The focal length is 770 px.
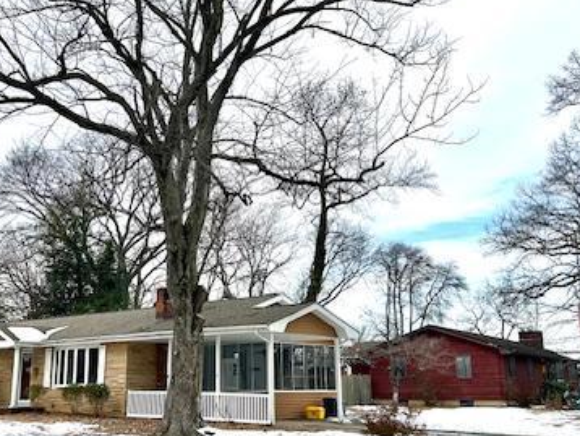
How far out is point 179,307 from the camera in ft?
55.9

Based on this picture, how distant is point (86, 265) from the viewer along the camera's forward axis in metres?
41.1

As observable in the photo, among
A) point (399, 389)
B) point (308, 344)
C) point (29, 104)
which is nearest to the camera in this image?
point (29, 104)

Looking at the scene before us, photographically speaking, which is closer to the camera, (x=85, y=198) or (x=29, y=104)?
(x=29, y=104)

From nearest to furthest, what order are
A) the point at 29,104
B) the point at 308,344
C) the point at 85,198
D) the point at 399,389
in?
the point at 29,104 → the point at 308,344 → the point at 85,198 → the point at 399,389

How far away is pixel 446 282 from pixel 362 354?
17.7 m

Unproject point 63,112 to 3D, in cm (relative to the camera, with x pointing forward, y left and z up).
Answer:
(1611, 486, 226)

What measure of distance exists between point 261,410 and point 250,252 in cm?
2225

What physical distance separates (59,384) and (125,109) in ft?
55.4

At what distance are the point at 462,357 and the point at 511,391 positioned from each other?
9.33ft

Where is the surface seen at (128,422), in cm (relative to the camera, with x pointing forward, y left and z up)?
(2403, 502, -632)

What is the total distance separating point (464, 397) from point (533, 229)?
79.6ft

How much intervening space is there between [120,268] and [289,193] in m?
22.9

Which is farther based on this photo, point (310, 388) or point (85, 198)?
point (85, 198)

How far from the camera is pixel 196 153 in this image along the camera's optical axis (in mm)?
17004

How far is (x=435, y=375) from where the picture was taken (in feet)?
130

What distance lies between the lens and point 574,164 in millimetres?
17166

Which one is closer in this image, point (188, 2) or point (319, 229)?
point (188, 2)

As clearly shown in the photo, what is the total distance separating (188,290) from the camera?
17.1 metres

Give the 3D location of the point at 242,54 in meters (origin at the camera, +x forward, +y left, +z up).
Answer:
(17.11, 1.08, 3.70)

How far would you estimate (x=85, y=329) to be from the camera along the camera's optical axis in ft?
97.7

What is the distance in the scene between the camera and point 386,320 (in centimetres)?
5603

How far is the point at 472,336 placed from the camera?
39669 millimetres
